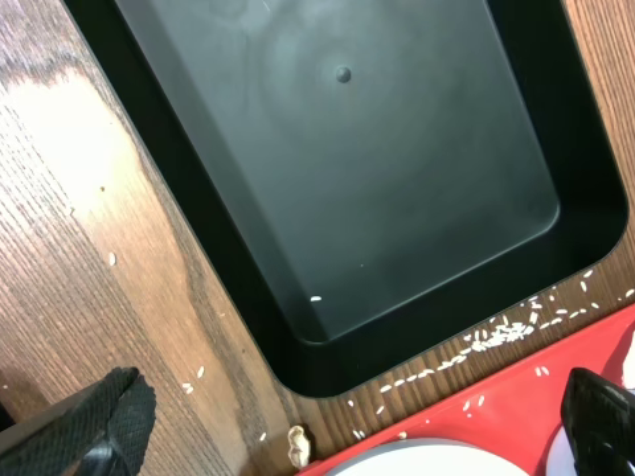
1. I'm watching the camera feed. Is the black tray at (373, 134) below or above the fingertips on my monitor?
above
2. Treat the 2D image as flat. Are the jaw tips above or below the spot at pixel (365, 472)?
above
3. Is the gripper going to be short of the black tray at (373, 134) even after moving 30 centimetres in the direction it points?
no
